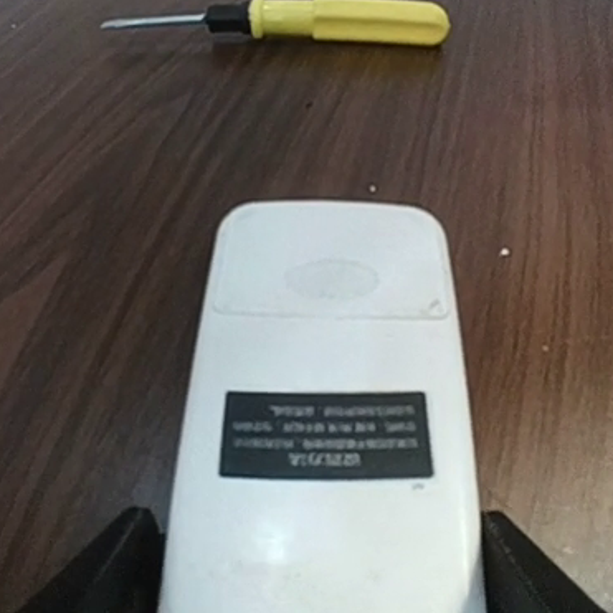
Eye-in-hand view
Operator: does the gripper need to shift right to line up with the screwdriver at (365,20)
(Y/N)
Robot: Y
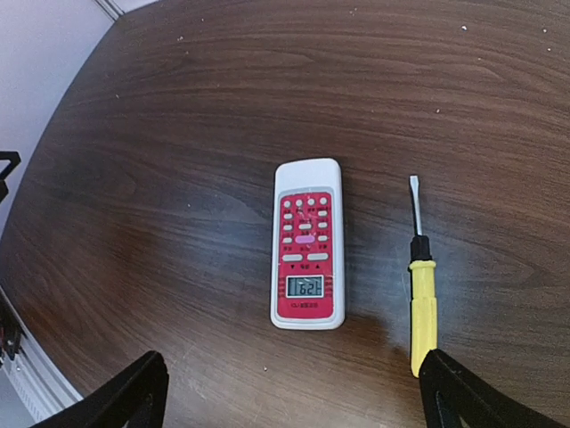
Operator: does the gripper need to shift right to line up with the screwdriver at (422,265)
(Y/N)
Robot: Y
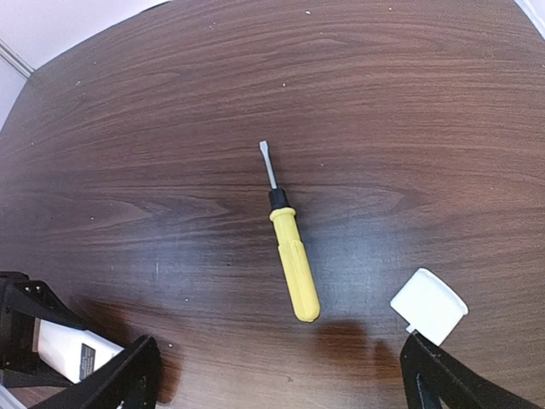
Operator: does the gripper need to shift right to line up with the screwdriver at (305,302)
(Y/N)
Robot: Y
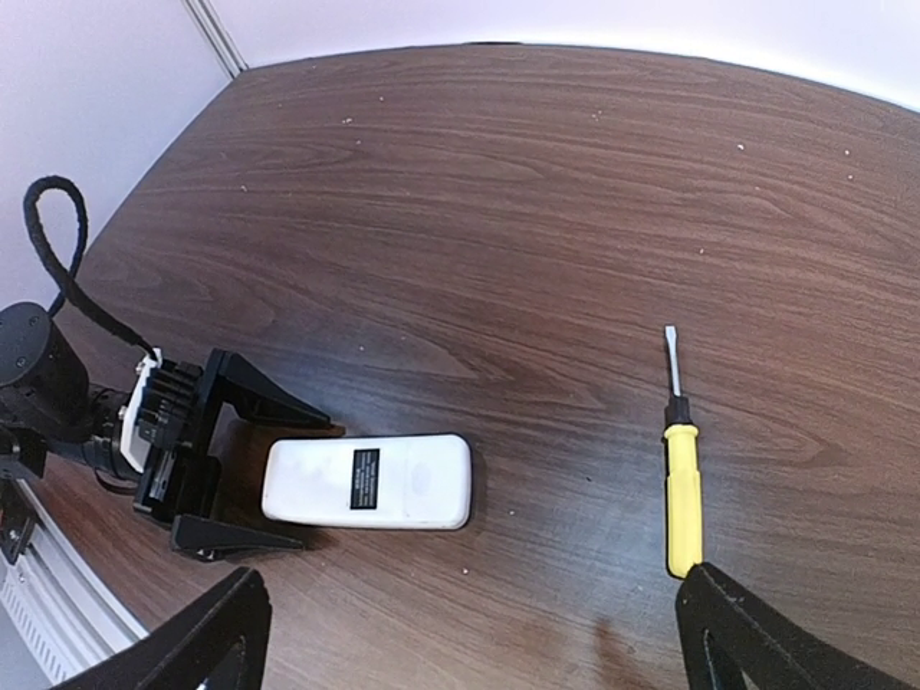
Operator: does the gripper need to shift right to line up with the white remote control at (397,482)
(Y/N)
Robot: N
